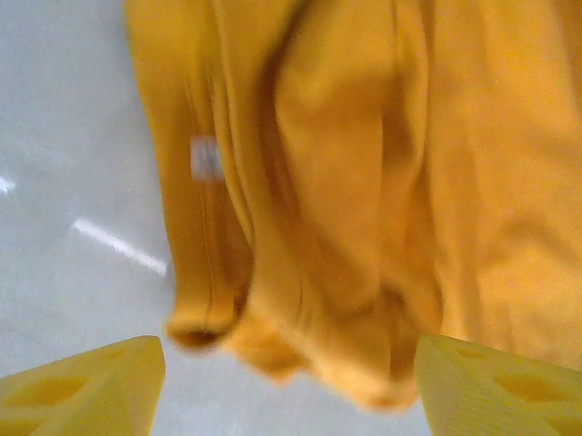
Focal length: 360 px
How far should I advance the hand so its fingertips are level with the small white label at (207, 156) (cm)?
Answer: 7.3 cm
Which way should the end effector shift to line up with the small white label at (207, 156), left or right?
Answer: left
